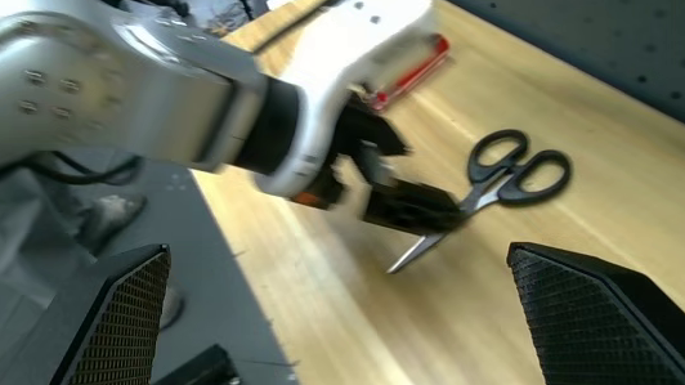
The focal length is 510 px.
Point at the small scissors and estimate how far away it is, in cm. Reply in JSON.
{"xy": [491, 189], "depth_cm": 33.7}
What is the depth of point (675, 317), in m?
0.07
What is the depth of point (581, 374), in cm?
7.9
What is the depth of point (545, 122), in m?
0.36
